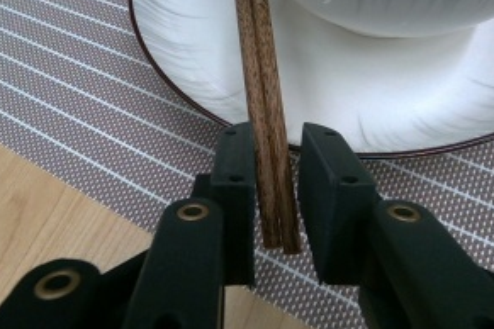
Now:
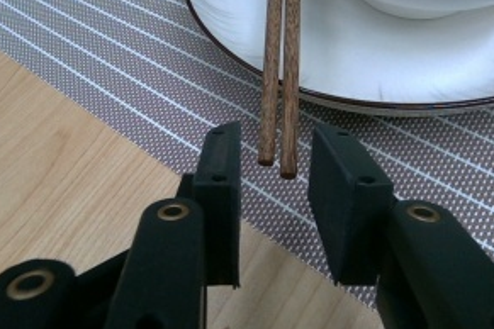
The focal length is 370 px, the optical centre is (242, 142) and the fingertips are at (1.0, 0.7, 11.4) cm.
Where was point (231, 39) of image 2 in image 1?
[191, 78]
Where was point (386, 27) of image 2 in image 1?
[361, 55]
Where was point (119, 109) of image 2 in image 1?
[80, 164]
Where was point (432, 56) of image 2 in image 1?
[410, 79]
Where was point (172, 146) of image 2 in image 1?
[144, 203]
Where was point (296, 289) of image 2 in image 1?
out of view
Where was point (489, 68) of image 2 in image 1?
[473, 91]
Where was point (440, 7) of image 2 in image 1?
[420, 34]
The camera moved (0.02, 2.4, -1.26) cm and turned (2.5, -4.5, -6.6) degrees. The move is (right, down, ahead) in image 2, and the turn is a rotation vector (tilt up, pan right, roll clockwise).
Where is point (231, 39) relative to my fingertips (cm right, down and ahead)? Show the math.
Same point in image 1: (191, 78)
Lens distortion: small
With the camera's turn undone = (191, 78) rotated by (-2.5, 4.5, 6.6) degrees = (227, 91)
Shift in y = 91 − 39 = 52 px
Pixels from centre = 91 − 142 = -51 px
Depth = (focal length × move down − pixels from centre × move ahead) / shift = (370 × 2.4 − (-51) × (-1.26)) / 52 = (888 − 64.26) / 52 = 823.74 / 52 = 15.8 cm
Right of the camera = (x − centre x) × depth / focal length = (231 − 242) × 15.8 / 370 = -0.5 cm
Down from the camera = (y − centre y) × depth / focal length = (39 − 142) × 15.8 / 370 = -4.4 cm
Offset = (right, down, depth) − fingertips = (-0.5, -4.4, 15.8) − (1.0, 0.7, 11.4) = (-1.5, -5.1, 4.4) cm
Is that point where the fingertips would close? no
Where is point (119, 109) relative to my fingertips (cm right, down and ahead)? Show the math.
Same point in image 1: (80, 164)
Lens distortion: small
With the camera's turn undone = (80, 164) rotated by (-2.5, 4.5, 6.6) degrees = (111, 163)
Shift in y = 163 − 109 = 54 px
Pixels from centre = 163 − 142 = 21 px
Depth = (focal length × move down − pixels from centre × move ahead) / shift = (370 × 2.4 − 21 × (-1.26)) / 54 = (888 − (-26.46)) / 54 = 914.46 / 54 = 16.9 cm
Right of the camera = (x − centre x) × depth / focal length = (119 − 242) × 16.9 / 370 = -5.6 cm
Down from the camera = (y − centre y) × depth / focal length = (109 − 142) × 16.9 / 370 = -1.5 cm
Offset = (right, down, depth) − fingertips = (-5.6, -1.5, 16.9) − (1.0, 0.7, 11.4) = (-6.6, -2.2, 5.5) cm
Is that point where the fingertips would close? no
